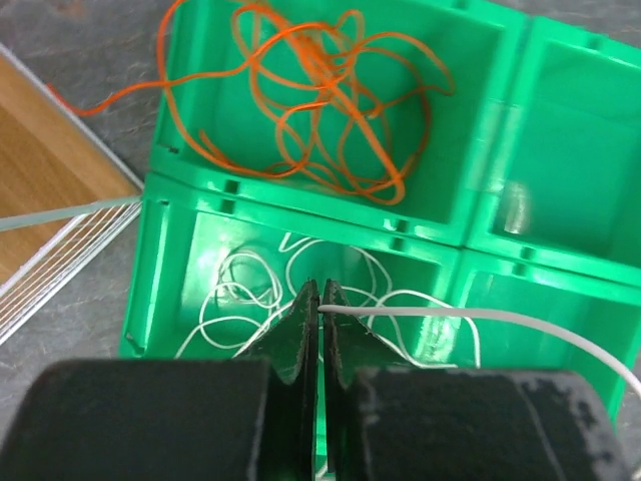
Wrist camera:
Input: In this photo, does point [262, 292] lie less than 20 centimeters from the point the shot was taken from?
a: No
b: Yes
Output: a
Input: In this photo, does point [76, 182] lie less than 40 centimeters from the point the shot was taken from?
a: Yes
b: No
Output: a
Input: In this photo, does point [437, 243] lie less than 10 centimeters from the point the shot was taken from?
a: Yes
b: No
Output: b
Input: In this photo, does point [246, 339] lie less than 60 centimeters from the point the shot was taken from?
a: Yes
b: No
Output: a
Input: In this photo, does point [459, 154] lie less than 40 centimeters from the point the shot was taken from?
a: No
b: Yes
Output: b
